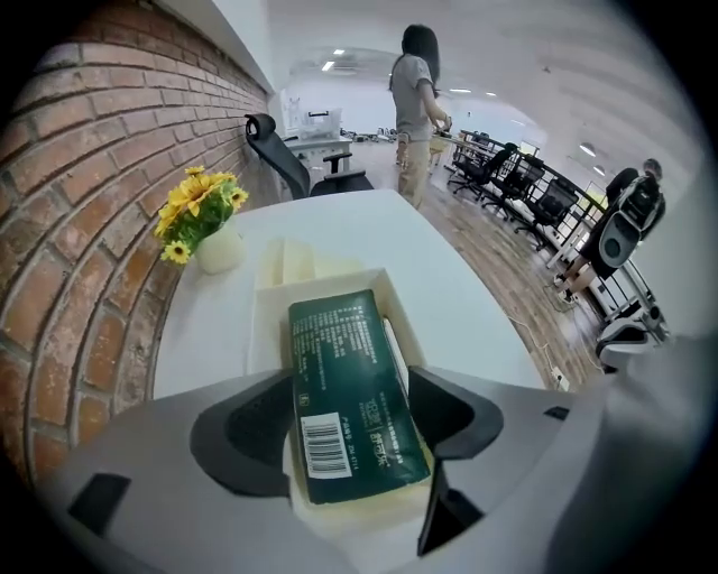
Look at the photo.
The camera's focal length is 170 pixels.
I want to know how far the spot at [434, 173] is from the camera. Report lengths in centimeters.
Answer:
The spot at [434, 173] sits about 297 cm away.
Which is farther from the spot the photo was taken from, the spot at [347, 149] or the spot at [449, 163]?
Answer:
I'd go with the spot at [449, 163].
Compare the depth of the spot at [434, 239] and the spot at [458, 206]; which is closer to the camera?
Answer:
Closer: the spot at [434, 239]
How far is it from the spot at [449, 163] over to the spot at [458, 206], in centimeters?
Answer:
188 cm or so.
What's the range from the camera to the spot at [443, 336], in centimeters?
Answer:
About 21 cm from the camera.
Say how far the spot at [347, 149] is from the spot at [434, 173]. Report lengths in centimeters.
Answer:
Around 271 cm.
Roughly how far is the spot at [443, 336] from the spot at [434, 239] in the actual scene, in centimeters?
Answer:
Somewhere around 23 cm.
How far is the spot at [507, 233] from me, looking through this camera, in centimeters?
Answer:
Maybe 176 cm.
